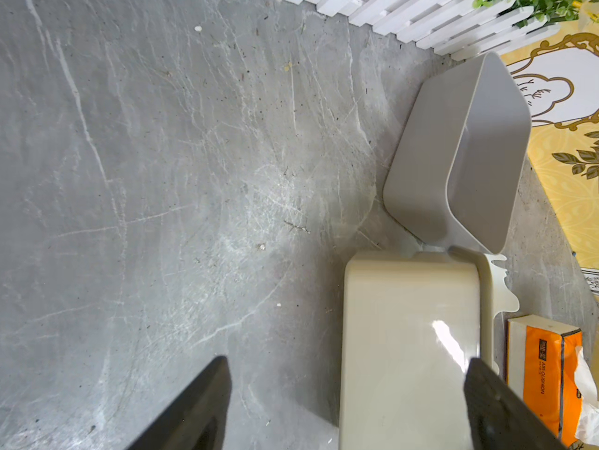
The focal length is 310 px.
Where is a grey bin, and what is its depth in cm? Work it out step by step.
Location: (463, 199)
Endpoints: (402, 135), (522, 163)
Apparent size = sqrt((522 - 402)**2 + (163 - 135)**2) = 123 px
Real size ~ 15.0 cm
Depth = focal length * real size / apparent size = 310 * 15.0 / 123 = 37.8 cm
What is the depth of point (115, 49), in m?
0.21
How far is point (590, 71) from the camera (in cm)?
45.9
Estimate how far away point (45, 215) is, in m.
0.18
